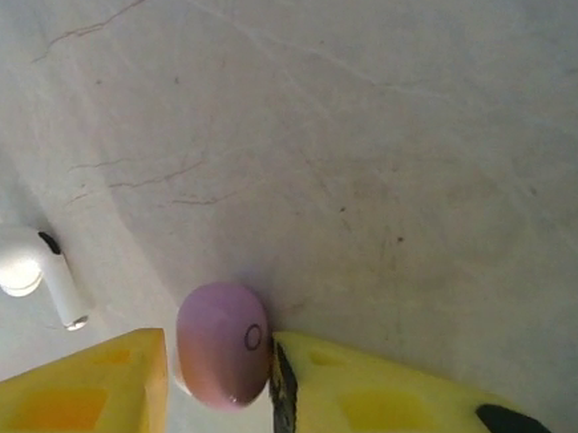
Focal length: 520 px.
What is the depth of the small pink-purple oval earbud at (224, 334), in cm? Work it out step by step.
True size: about 2.2 cm
Edges: (224, 282), (224, 408)
Size in the image = 408 - 282 = 126 px
Distance from the camera = focal length * true size / size in the image = 520 * 2.2 / 126 = 9.1 cm
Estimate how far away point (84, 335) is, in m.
0.139
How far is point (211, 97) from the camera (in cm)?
8.5
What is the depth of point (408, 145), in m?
0.066
